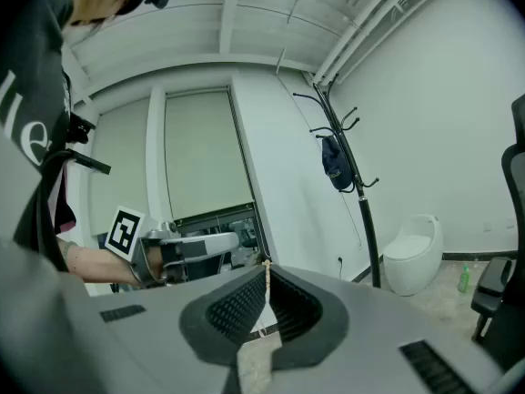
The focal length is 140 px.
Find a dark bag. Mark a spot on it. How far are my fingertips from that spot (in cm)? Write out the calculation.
Where the fingertips would meet: pixel (257, 263), depth: about 10.7 cm
Dark bag: pixel (336, 166), depth: about 65.2 cm
Ahead = object depth - fingertip depth = 65.2 - 10.7 = 54.5 cm
Right of the fingertips: about 36.6 cm
Down from the fingertips: about -22.3 cm
Distance = sqrt(ahead^2 + right^2 + down^2) = sqrt(54.5^2 + 36.6^2 + (-22.3)^2) = 69.3 cm
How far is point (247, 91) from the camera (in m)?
1.239
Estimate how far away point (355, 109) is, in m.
0.688
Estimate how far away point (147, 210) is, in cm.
90.9
